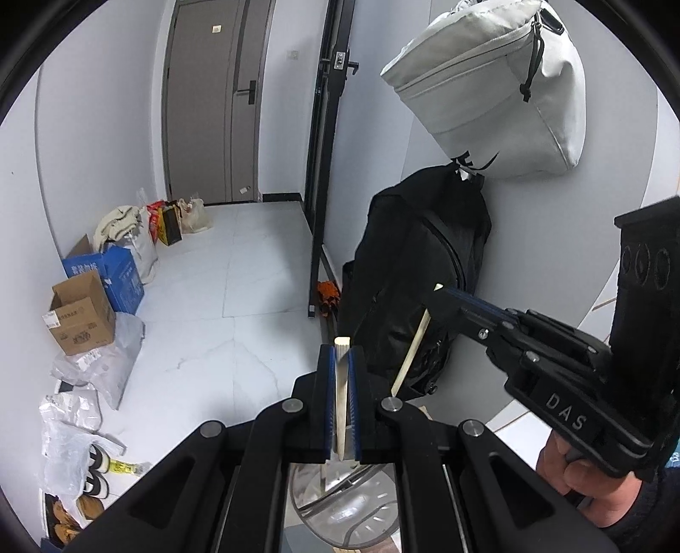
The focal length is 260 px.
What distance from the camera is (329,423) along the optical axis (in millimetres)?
74

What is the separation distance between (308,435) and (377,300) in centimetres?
37.6

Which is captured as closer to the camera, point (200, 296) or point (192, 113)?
point (200, 296)

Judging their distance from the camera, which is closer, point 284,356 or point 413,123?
point 413,123

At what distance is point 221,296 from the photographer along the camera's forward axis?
3.861 ft

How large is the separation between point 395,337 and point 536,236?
10.22 inches

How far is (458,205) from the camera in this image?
333mm

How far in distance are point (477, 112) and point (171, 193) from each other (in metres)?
2.477

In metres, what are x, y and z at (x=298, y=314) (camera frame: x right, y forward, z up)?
(-0.182, 1.148, -0.105)

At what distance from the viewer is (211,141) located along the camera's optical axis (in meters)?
1.736

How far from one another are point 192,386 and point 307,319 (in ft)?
1.834

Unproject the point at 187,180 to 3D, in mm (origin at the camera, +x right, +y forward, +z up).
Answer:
(-1336, 1883, 967)

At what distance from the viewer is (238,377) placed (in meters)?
0.856

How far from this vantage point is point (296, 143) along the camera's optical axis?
6.392ft

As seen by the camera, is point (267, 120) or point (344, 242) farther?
point (267, 120)

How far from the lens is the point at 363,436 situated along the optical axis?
68mm

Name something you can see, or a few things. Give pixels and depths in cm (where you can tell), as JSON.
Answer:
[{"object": "round perforated metal holder", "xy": [370, 523]}, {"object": "pale wooden chopstick", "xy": [341, 409]}, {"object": "grey door", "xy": [213, 98], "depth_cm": 149.8}, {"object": "black backpack", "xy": [417, 289], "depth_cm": 35.0}, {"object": "hanging grey bag", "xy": [489, 94], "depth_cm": 15.4}]

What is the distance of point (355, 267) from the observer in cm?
51.2
